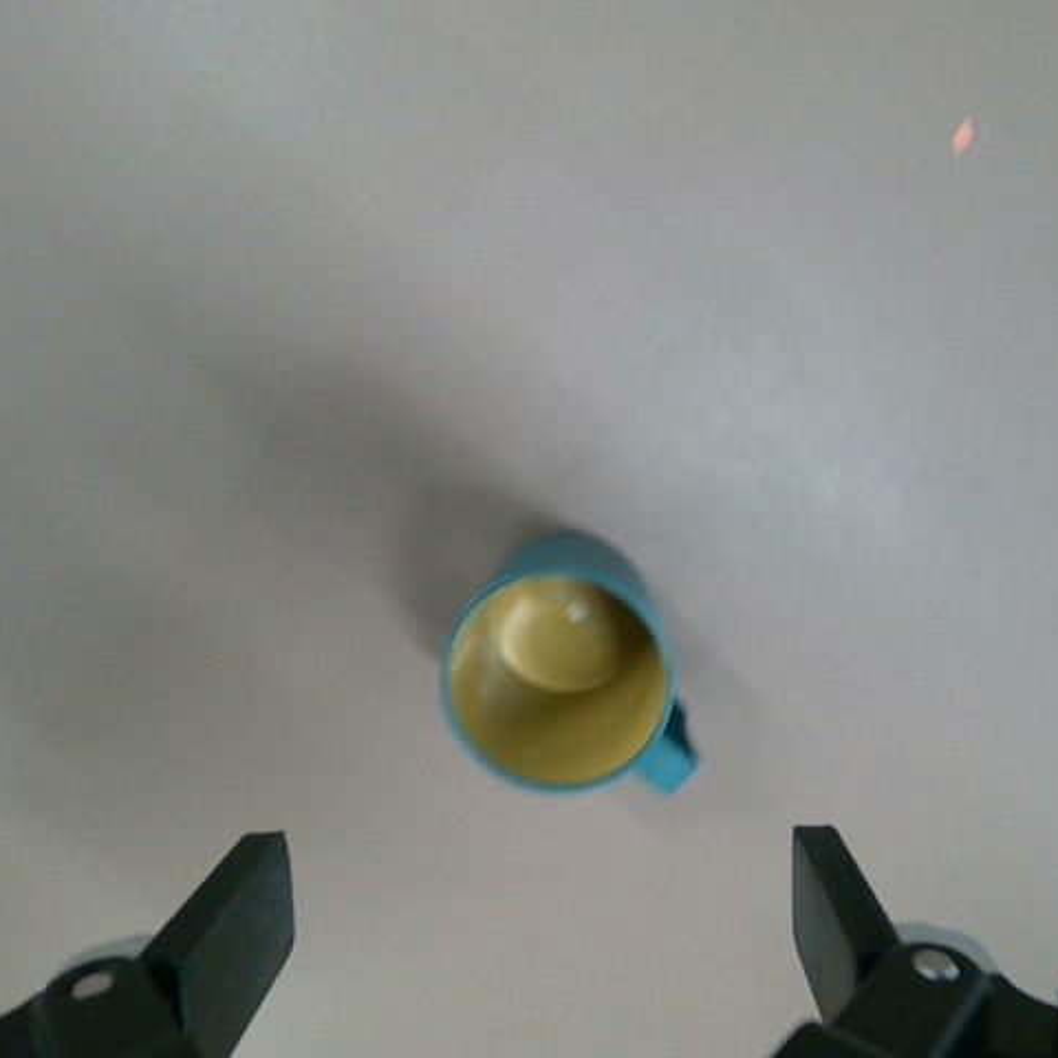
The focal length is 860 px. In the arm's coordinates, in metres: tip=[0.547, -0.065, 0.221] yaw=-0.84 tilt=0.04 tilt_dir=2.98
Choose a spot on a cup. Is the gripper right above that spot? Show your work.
Cup: pixel (556, 662)
Spot straight below the gripper: (582, 607)
Gap right in the picture ~ -0.011 m
Gap up in the picture ~ -0.023 m
Picture right, in the arm's axes = (cos(yaw), sin(yaw)) = (cos(-0.84), sin(-0.84)) = (0.667, -0.745)
Picture up, in the arm's axes = (-sin(yaw), cos(yaw)) = (0.745, 0.667)
Move = gap right * picture right + gap up * picture up = -0.011 * (0.667, -0.745) + (-0.023) * (0.745, 0.667) = (-0.024, -0.007) m
Goal = tip + move = (0.547, -0.065) + (-0.024, -0.007) = (0.523, -0.072) m
Length of the move = sqrt((-0.024)**2 + (-0.007)**2) = 0.025 m
Lined up (within 0.02 m)? 0.025 >= 0.02, so no
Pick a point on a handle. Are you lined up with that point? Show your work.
Handle: pixel (668, 761)
Spot straight below the gripper: (582, 607)
Gap right in the picture ~ 0.033 m
Gap up in the picture ~ -0.041 m
Picture right, in the arm's axes = (cos(yaw), sin(yaw)) = (cos(-0.84), sin(-0.84)) = (0.667, -0.745)
Picture up, in the arm's axes = (-sin(yaw), cos(yaw)) = (0.745, 0.667)
Move = gap right * picture right + gap up * picture up = 0.033 * (0.667, -0.745) + (-0.041) * (0.745, 0.667) = (-0.009, -0.052) m
Goal = tip + move = (0.547, -0.065) + (-0.009, -0.052) = (0.538, -0.117) m
Length of the move = sqrt((-0.009)**2 + (-0.052)**2) = 0.053 m
Lined up (within 0.02 m)? 0.053 >= 0.02, so no
